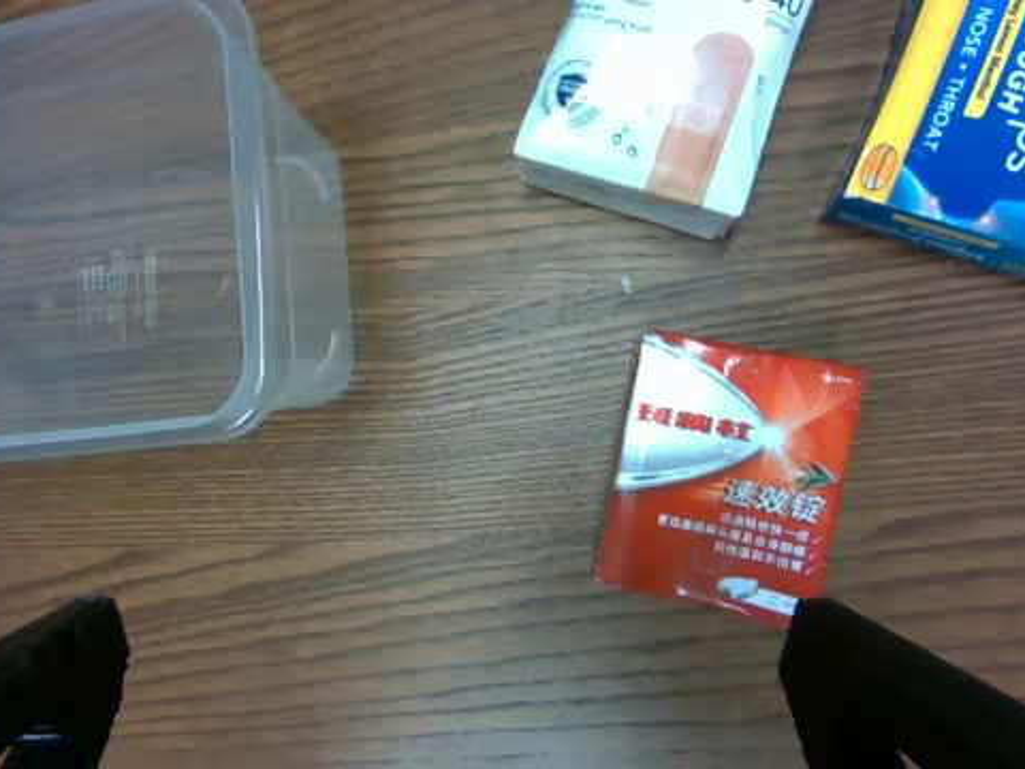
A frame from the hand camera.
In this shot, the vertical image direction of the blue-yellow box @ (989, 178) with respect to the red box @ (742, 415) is up.
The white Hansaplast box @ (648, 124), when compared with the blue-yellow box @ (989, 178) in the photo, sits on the left.
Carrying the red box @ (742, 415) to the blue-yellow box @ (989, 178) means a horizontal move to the right in the frame.
